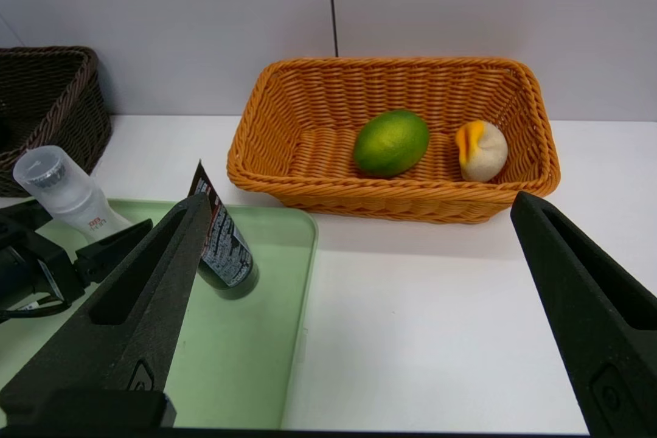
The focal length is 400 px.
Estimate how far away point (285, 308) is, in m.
0.374
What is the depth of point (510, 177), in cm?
38.4
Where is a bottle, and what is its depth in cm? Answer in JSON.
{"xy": [64, 189], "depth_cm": 30.6}
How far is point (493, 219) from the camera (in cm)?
41.3
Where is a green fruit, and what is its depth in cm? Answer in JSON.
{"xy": [393, 137], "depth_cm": 39.6}
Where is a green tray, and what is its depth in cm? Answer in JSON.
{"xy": [232, 365], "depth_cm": 34.6}
